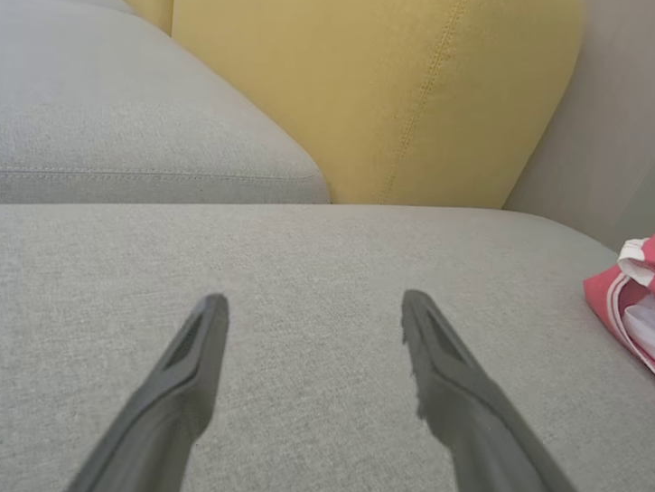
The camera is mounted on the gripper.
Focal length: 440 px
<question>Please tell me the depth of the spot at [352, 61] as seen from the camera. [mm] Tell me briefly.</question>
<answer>It's roughly 645 millimeters from the lens.</answer>
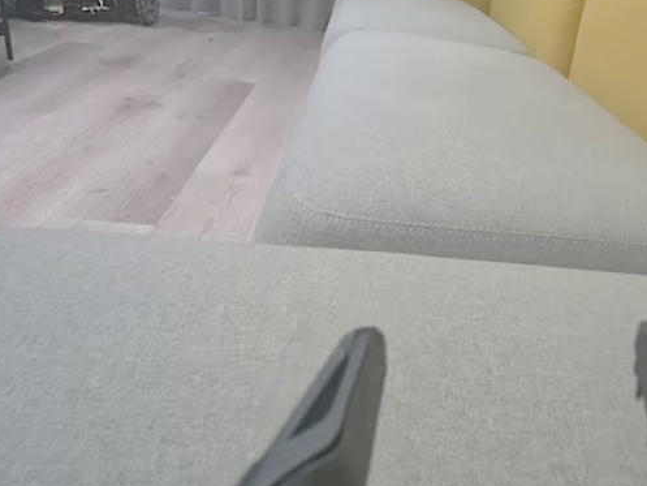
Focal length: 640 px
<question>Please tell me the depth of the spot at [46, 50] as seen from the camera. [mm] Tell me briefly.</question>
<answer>It's roughly 2560 millimeters from the lens.</answer>
